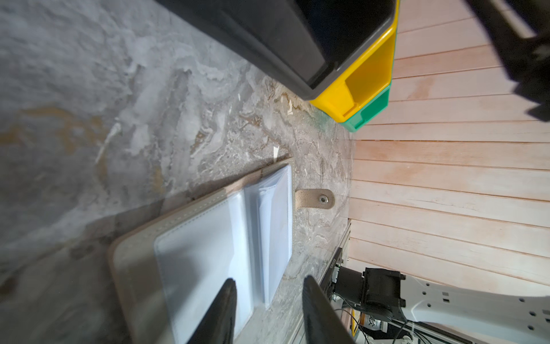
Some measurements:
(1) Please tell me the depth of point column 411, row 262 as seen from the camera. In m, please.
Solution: 0.661 m
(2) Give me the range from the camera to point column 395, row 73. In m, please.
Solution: 0.632 m
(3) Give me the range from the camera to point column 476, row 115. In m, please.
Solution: 0.544 m
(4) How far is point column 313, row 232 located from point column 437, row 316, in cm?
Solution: 28.0 cm
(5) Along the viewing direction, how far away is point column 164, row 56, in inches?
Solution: 3.2 in
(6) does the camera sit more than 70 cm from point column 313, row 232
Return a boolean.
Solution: False
